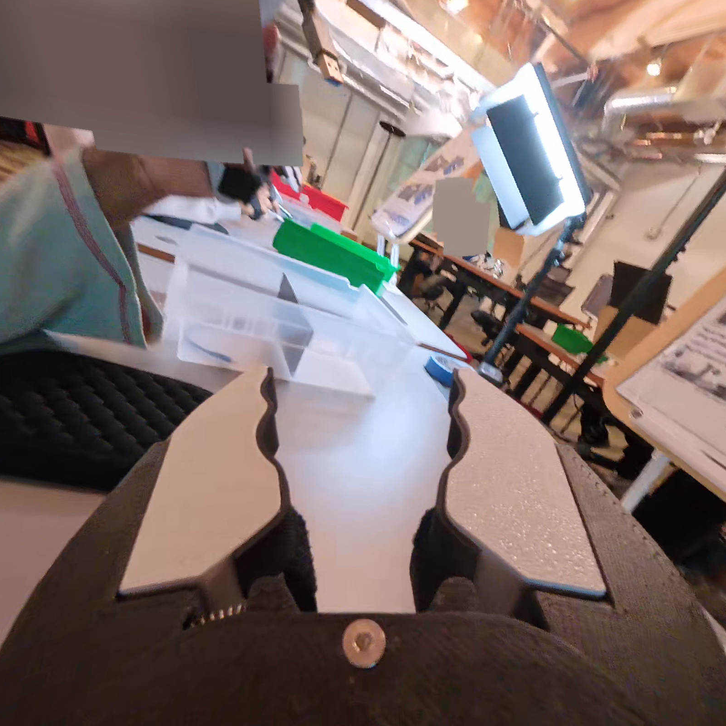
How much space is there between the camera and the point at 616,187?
5184 mm

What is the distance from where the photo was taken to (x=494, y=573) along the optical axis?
6.2 cm

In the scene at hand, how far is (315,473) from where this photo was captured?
335 millimetres

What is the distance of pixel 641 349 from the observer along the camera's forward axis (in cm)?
42.7

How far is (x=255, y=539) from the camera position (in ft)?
0.213

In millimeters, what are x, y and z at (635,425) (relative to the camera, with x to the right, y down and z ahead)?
(288, 71, 384)

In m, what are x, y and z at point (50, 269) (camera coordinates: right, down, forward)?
(-0.233, -0.066, 0.281)

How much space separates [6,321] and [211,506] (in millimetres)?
322

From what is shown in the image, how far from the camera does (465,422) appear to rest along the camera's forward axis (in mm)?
97

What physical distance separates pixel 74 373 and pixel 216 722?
12.97 inches

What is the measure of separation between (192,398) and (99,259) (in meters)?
0.126

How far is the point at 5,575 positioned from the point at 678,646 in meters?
0.266

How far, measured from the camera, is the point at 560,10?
4.189 m

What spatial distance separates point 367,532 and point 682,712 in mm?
277

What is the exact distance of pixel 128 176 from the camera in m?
0.278

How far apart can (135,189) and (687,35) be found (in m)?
4.642

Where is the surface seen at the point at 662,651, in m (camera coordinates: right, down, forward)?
(0.043, 0.042, 0.049)

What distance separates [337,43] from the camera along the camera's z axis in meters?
5.324
